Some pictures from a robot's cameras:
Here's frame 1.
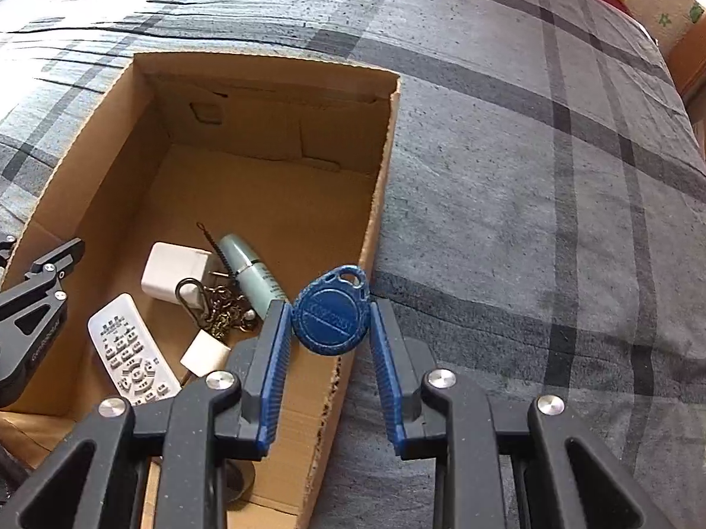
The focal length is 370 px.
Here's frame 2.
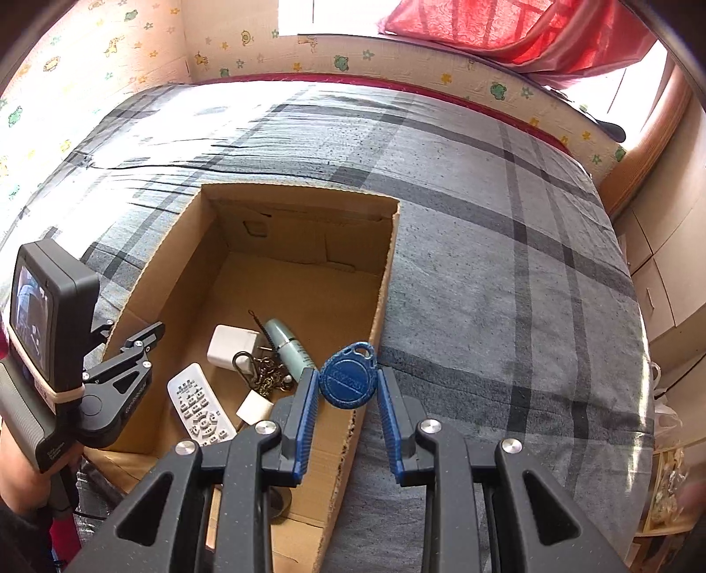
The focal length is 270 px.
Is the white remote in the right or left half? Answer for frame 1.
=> left
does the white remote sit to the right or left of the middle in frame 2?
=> left
